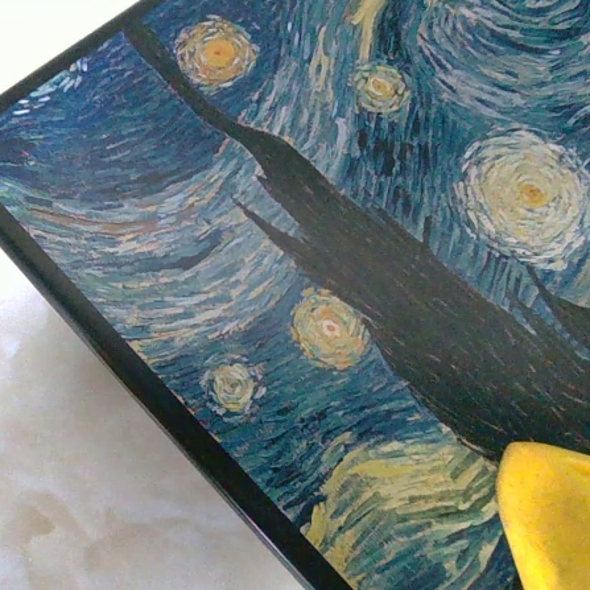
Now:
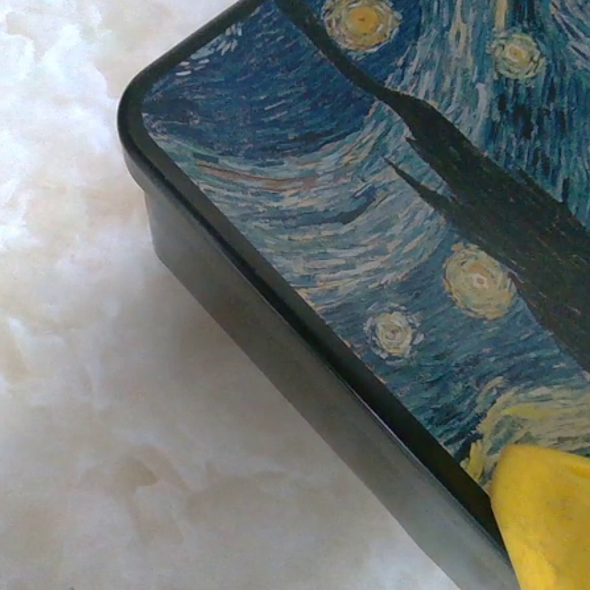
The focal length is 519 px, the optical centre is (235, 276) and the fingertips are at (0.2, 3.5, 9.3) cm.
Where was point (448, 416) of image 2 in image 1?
[289, 477]
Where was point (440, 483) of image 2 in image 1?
[278, 551]
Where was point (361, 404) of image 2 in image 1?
[195, 464]
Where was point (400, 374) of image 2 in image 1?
[238, 431]
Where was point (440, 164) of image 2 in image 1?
[292, 204]
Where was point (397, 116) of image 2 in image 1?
[249, 154]
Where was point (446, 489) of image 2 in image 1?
[285, 556]
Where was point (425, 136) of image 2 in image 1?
[278, 174]
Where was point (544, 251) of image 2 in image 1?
[401, 294]
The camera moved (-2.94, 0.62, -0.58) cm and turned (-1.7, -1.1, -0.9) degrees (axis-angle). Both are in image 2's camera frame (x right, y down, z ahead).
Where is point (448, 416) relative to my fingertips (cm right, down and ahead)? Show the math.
Same point in image 1: (289, 477)
Lens distortion: small
Without the rotation = (289, 477) rotated by (1.7, 1.1, 0.9) degrees = (295, 461)
Disparity in x = 295 - 448 = -153 px
Pixels from centre = 295 - 235 = 60 px
Depth = (focal length · move right - pixels from centre · move ahead) / disparity = (519 · (-2.94) - 60 · (-0.58)) / (-153) = (-1525.86 - (-34.8)) / (-153) = -1491.06 / (-153) = 9.7 cm
Right of the camera = (x - centre x) · depth / focal length = (448 - 235) · 9.7 / 519 = 4.0 cm
Down from the camera = (y - centre y) · depth / focal length = (416 - 276) · 9.7 / 519 = 2.6 cm
Offset = (right, down, depth) - fingertips = (4.0, 2.6, 9.7) - (0.2, 3.5, 9.3) = (3.8, -0.9, 0.4) cm
Would the fingertips close on that exact spot? maybe
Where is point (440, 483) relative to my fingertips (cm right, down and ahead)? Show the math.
Same point in image 1: (278, 551)
Lens distortion: small
Without the rotation = (278, 551) rotated by (1.7, 1.1, 0.9) degrees = (283, 533)
Disparity in x = 283 - 440 = -157 px
Pixels from centre = 283 - 235 = 48 px
Depth = (focal length · move right - pixels from centre · move ahead) / disparity = (519 · (-2.94) - 48 · (-0.58)) / (-157) = (-1525.86 - (-27.84)) / (-157) = -1498.02 / (-157) = 9.5 cm
Right of the camera = (x - centre x) · depth / focal length = (440 - 235) · 9.5 / 519 = 3.8 cm
Down from the camera = (y - centre y) · depth / focal length = (483 - 276) · 9.5 / 519 = 3.8 cm
Offset = (right, down, depth) - fingertips = (3.8, 3.8, 9.5) - (0.2, 3.5, 9.3) = (3.6, 0.3, 0.2) cm
Would the fingertips close on that exact spot? maybe
